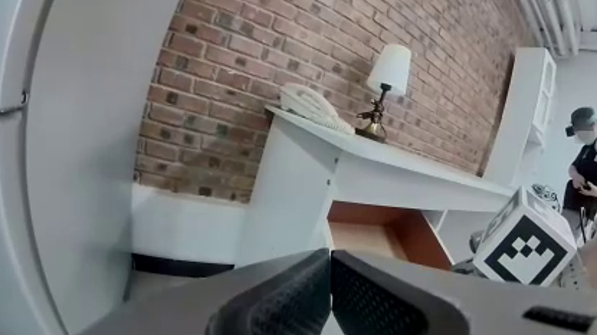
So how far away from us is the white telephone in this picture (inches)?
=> 24.4 inches.
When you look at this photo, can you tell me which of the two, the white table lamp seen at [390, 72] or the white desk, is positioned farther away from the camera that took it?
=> The white table lamp.
